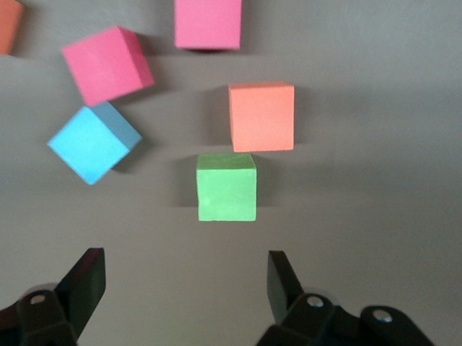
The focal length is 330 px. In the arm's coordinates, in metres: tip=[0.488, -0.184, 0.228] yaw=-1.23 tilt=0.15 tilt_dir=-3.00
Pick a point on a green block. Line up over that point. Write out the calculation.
Green block: at (225, 175)
Going straight down, the gripper lands at: (201, 168)
Offset right in the picture ~ 0.024 m
Offset up in the picture ~ -0.007 m
Picture right, in the arm's axes = (cos(yaw), sin(yaw)) = (cos(-1.23), sin(-1.23)) = (0.334, -0.942)
Picture up, in the arm's axes = (-sin(yaw), cos(yaw)) = (0.942, 0.334)
Move = offset right * picture right + offset up * picture up = 0.024 * (0.334, -0.942) + (-0.007) * (0.942, 0.334) = (0.001, -0.025) m
Goal = tip + move = (0.488, -0.184) + (0.001, -0.025) = (0.489, -0.209) m
Distance to move = sqrt(0.001**2 + (-0.025)**2) = 0.025 m
Already lined up (within 0.02 m)? 0.025 >= 0.02, so no
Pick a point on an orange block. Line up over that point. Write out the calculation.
Orange block: at (260, 105)
Going straight down, the gripper lands at: (201, 168)
Offset right in the picture ~ 0.059 m
Offset up in the picture ~ 0.064 m
Picture right, in the arm's axes = (cos(yaw), sin(yaw)) = (cos(-1.23), sin(-1.23)) = (0.334, -0.942)
Picture up, in the arm's axes = (-sin(yaw), cos(yaw)) = (0.942, 0.334)
Move = offset right * picture right + offset up * picture up = 0.059 * (0.334, -0.942) + 0.064 * (0.942, 0.334) = (0.080, -0.034) m
Goal = tip + move = (0.488, -0.184) + (0.080, -0.034) = (0.568, -0.218) m
Distance to move = sqrt(0.080**2 + (-0.034)**2) = 0.087 m
Already lined up (within 0.02 m)? 0.087 >= 0.02, so no
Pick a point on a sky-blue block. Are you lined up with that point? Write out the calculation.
Sky-blue block: at (98, 137)
Going straight down, the gripper lands at: (201, 168)
Offset right in the picture ~ -0.103 m
Offset up in the picture ~ 0.035 m
Picture right, in the arm's axes = (cos(yaw), sin(yaw)) = (cos(-1.23), sin(-1.23)) = (0.334, -0.942)
Picture up, in the arm's axes = (-sin(yaw), cos(yaw)) = (0.942, 0.334)
Move = offset right * picture right + offset up * picture up = -0.103 * (0.334, -0.942) + 0.035 * (0.942, 0.334) = (-0.001, 0.109) m
Goal = tip + move = (0.488, -0.184) + (-0.001, 0.109) = (0.487, -0.075) m
Distance to move = sqrt((-0.001)**2 + 0.109**2) = 0.109 m
Lined up (within 0.02 m)? 0.109 >= 0.02, so no
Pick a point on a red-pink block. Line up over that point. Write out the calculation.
Red-pink block: at (107, 63)
Going straight down, the gripper lands at: (201, 168)
Offset right in the picture ~ -0.086 m
Offset up in the picture ~ 0.107 m
Picture right, in the arm's axes = (cos(yaw), sin(yaw)) = (cos(-1.23), sin(-1.23)) = (0.334, -0.942)
Picture up, in the arm's axes = (-sin(yaw), cos(yaw)) = (0.942, 0.334)
Move = offset right * picture right + offset up * picture up = -0.086 * (0.334, -0.942) + 0.107 * (0.942, 0.334) = (0.072, 0.117) m
Goal = tip + move = (0.488, -0.184) + (0.072, 0.117) = (0.560, -0.067) m
Distance to move = sqrt(0.072**2 + 0.117**2) = 0.137 m
Already lined up (within 0.02 m)? 0.137 >= 0.02, so no
